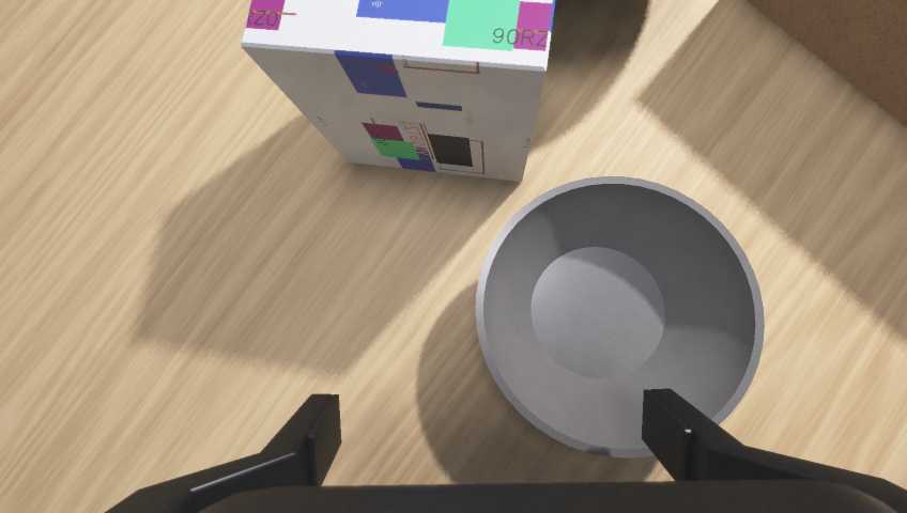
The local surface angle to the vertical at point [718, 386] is 30 degrees.
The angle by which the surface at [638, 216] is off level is 52 degrees.
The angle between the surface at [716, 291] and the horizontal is 53 degrees.
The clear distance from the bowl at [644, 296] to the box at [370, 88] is 1.6 cm.
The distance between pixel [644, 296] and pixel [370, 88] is 13.3 cm.
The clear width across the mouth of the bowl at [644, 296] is 9.4 cm.
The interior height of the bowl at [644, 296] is 2.6 cm.
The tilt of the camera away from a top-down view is 10 degrees.
